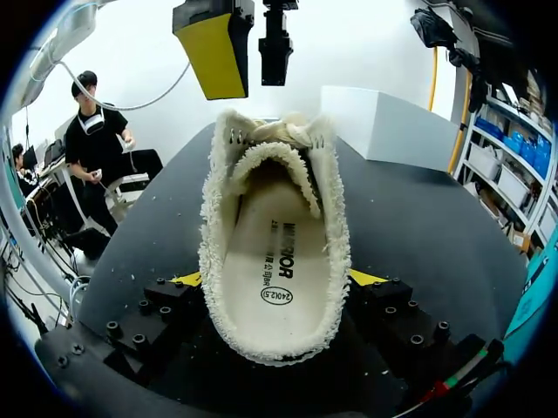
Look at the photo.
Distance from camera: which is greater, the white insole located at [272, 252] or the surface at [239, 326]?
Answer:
the white insole located at [272, 252]
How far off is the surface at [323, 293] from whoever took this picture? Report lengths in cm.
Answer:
about 8.6 centimetres
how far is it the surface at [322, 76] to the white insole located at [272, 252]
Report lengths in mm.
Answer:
about 1488 millimetres
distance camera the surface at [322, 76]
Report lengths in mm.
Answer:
about 1130 millimetres
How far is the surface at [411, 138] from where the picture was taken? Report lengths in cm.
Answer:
about 29.6 centimetres
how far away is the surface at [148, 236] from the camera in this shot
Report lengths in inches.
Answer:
about 5.9 inches
